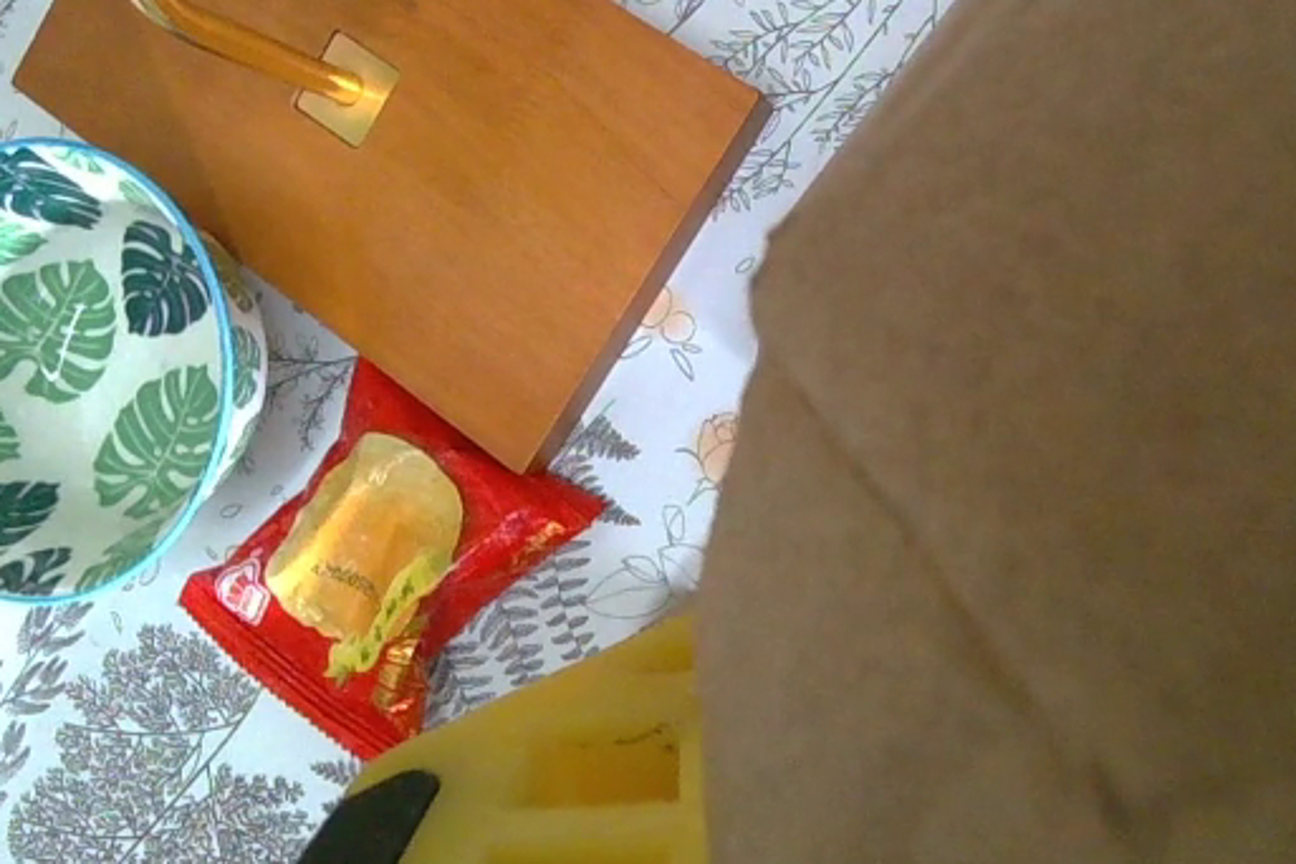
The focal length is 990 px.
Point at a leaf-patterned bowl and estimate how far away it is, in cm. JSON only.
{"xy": [92, 370], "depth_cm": 30.3}
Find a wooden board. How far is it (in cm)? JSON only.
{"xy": [552, 152], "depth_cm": 26.4}
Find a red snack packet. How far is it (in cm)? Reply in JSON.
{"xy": [344, 597], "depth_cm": 26.9}
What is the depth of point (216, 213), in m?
0.29
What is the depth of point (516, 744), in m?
0.07
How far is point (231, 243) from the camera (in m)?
0.29
